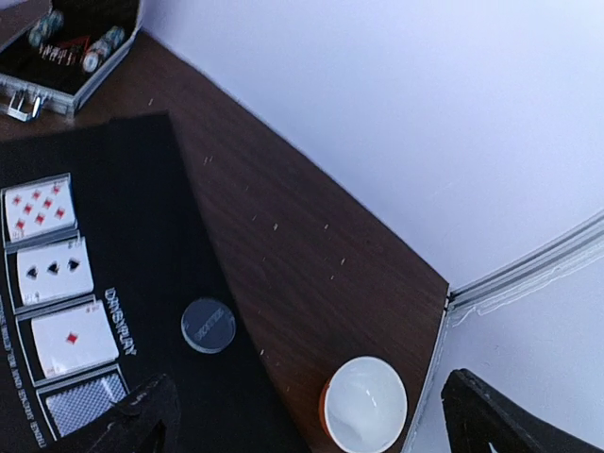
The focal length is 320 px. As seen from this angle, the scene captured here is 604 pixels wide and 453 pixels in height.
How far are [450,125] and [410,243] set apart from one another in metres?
0.237

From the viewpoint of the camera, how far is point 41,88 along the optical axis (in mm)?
313

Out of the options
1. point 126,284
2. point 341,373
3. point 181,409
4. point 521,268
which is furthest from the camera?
point 521,268

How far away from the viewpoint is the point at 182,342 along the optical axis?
0.999 ft

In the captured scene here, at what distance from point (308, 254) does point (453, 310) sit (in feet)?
1.105

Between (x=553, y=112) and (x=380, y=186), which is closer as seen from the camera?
(x=553, y=112)

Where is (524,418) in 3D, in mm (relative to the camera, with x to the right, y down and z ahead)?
(52, 46, 55)

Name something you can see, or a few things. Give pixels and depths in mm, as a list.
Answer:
- orange-and-white bowl [366,404]: 351 mm
- silver button [208,325]: 323 mm

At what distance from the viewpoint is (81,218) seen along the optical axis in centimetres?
30.5

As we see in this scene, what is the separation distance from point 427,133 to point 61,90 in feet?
1.799

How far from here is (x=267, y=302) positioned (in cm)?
38.2

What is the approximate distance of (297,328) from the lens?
383mm

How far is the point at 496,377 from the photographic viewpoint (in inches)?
15.12

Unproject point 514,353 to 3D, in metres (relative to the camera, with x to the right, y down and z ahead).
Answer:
(0.314, 0.195, 0.386)

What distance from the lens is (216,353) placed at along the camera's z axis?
31.4cm

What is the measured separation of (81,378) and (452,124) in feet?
1.759

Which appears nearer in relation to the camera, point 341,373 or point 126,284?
point 126,284

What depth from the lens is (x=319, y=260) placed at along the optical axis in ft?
1.479
